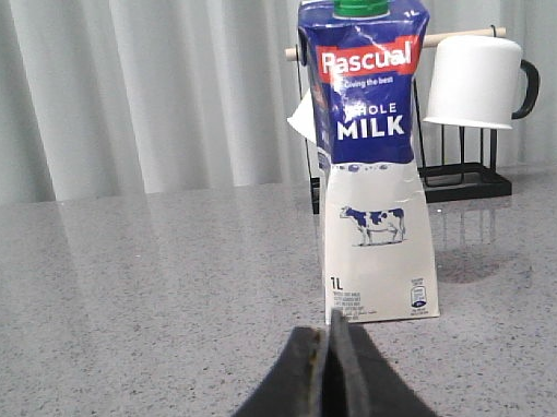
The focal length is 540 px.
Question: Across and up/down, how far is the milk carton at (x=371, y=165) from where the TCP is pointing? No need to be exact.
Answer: right 3 cm; up 0 cm

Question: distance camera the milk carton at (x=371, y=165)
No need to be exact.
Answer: 31 cm

